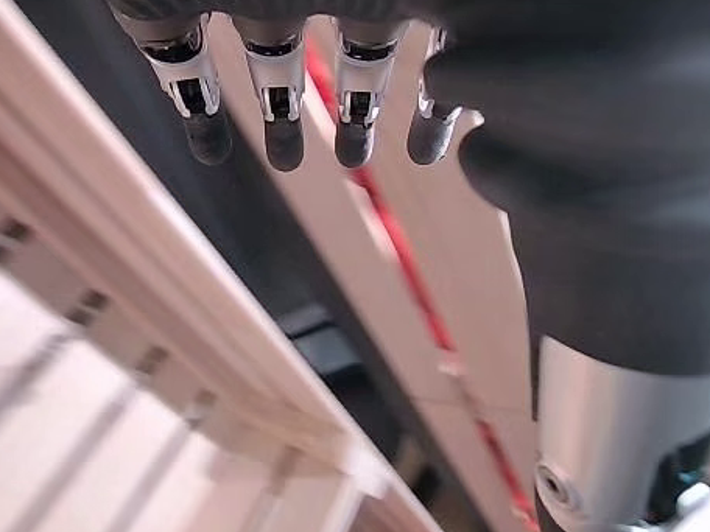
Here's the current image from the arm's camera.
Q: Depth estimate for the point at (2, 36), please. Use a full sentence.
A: From the viewpoint of this photo, the point at (2, 36) is 23.4cm away.
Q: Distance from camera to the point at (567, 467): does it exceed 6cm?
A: yes
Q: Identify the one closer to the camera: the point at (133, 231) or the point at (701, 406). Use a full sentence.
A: Depth-wise, of the point at (133, 231) and the point at (701, 406), the nearer is the point at (701, 406).
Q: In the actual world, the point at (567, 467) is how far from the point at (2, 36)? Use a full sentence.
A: In the real scene, the point at (567, 467) and the point at (2, 36) are separated by 30.0cm, point to point.
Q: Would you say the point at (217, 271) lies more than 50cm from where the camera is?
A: no
